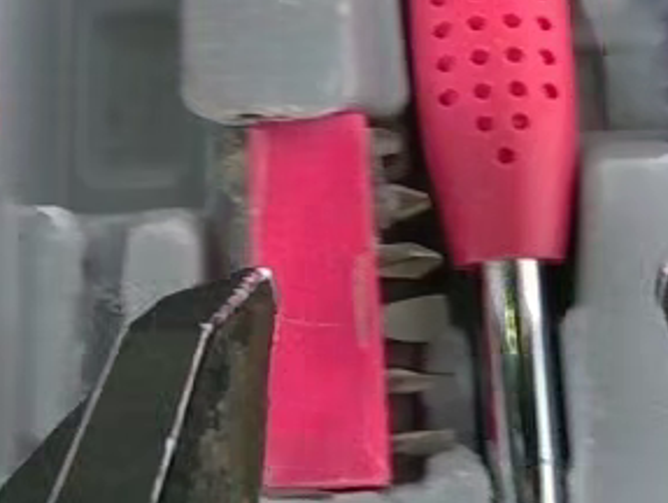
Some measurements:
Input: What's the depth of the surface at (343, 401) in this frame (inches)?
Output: 4.5
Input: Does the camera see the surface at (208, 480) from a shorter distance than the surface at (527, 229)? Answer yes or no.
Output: yes
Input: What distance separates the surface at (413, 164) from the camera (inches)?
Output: 4.9
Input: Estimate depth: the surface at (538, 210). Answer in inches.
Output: 4.6
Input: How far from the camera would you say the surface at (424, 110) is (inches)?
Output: 4.8
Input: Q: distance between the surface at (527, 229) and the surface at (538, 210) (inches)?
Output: 0.1
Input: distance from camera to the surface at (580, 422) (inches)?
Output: 4.5
